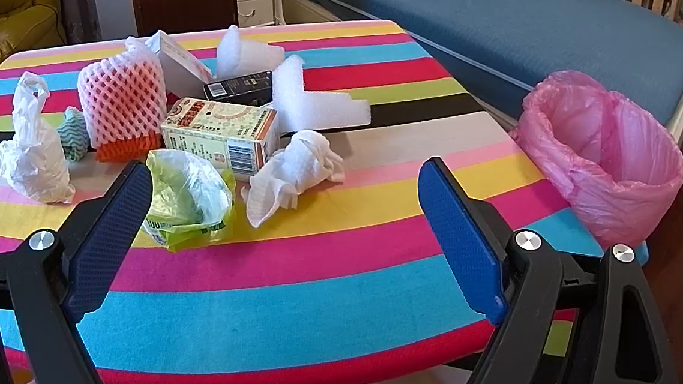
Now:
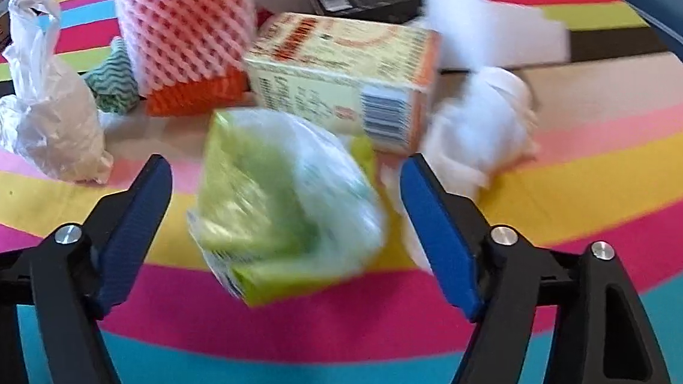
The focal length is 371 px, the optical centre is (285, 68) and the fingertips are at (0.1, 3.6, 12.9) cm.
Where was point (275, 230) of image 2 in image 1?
[181, 212]
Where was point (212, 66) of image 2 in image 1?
[140, 130]
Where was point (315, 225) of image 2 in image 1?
[201, 211]
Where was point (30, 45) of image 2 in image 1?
[27, 108]
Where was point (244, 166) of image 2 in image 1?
[164, 179]
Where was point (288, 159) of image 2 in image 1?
[187, 176]
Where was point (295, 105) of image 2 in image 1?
[190, 152]
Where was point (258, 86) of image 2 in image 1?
[169, 142]
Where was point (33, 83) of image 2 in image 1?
[30, 132]
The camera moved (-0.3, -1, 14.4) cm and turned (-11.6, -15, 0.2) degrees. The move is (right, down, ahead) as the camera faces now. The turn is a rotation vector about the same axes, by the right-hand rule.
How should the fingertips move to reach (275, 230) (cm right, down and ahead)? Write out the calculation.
In image 1: (181, 212)
Lens distortion: too large to triangulate
Depth: about 12.9 cm
Right of the camera: about -0.4 cm
Down from the camera: about 6.0 cm
Offset = (right, down, depth) - fingertips = (-0.4, 6.0, 12.9) - (0.1, 3.6, 12.9) = (-0.5, 2.4, 0.0) cm
Between the fingers? no
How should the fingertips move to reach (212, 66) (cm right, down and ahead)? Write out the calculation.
In image 1: (140, 130)
Lens distortion: too large to triangulate
Depth: about 23.1 cm
Right of the camera = (x - centre x) * depth / focal length = (212 - 285) * 23.1 / 371 = -4.5 cm
Down from the camera = (y - centre y) * depth / focal length = (66 - 68) * 23.1 / 371 = -0.1 cm
Offset = (right, down, depth) - fingertips = (-4.5, -0.1, 23.1) - (0.1, 3.6, 12.9) = (-4.6, -3.7, 10.2) cm
Between the fingers? no
